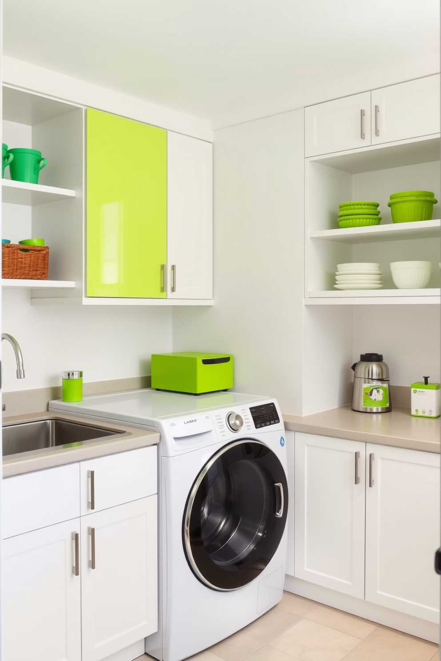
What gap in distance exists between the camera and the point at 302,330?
2.70m

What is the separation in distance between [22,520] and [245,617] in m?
1.11

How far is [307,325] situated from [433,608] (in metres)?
1.26

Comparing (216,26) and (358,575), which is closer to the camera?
(216,26)

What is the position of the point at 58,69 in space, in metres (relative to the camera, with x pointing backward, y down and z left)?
(-2.36, -1.05, 0.65)

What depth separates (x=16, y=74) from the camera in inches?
88.3

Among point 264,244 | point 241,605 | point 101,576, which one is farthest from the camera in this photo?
point 264,244

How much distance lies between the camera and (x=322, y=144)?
8.63 ft

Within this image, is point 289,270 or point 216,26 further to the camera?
point 289,270

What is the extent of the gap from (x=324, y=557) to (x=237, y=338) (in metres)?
1.10

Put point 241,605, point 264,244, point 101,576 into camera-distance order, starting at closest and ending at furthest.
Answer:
1. point 101,576
2. point 241,605
3. point 264,244

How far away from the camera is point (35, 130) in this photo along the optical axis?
2.63 meters

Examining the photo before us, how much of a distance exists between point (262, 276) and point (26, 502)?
1537 millimetres

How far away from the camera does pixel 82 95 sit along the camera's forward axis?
2.45 m

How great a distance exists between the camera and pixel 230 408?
245 cm

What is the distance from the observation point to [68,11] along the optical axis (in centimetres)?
193

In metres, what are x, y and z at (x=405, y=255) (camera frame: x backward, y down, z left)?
(-2.85, -0.37, -0.90)

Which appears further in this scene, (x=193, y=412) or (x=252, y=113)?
(x=252, y=113)

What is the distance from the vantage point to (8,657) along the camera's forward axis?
1.78m

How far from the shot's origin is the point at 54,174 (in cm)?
256

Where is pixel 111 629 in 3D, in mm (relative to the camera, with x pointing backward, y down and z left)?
(-2061, 1052, 382)

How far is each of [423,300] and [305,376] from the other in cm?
64

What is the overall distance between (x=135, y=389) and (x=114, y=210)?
1000 millimetres
